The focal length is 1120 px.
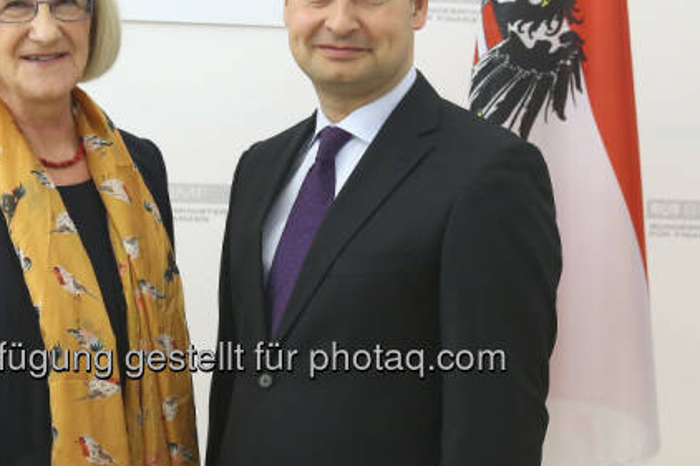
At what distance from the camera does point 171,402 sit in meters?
1.77

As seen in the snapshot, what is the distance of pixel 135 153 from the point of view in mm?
1915

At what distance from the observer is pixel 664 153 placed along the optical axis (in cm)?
294

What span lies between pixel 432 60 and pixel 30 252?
1415mm

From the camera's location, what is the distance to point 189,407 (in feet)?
5.98

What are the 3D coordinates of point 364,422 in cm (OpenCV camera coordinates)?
(2, 27, 161)

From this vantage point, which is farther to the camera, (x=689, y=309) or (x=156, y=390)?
(x=689, y=309)

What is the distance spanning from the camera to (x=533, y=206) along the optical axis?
1.62 meters

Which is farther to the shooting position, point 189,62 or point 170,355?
point 189,62

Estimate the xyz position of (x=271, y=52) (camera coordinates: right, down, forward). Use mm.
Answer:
(-195, -442, 2736)

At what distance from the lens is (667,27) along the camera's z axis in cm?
289

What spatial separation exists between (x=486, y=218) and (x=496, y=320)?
0.46 feet

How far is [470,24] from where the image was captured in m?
2.81

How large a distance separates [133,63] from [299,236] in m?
1.18

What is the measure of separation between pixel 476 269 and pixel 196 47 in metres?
1.37

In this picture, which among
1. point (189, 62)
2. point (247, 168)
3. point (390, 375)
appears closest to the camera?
point (390, 375)

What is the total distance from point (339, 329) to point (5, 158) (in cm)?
57

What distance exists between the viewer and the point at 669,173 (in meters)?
2.94

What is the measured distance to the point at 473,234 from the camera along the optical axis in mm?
1563

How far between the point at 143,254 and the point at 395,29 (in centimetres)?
52

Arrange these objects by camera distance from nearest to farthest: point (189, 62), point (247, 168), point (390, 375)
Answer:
point (390, 375), point (247, 168), point (189, 62)

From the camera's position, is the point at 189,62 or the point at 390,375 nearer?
the point at 390,375

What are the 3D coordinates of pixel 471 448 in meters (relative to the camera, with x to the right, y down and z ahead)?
(0.16, 0.29, 1.56)
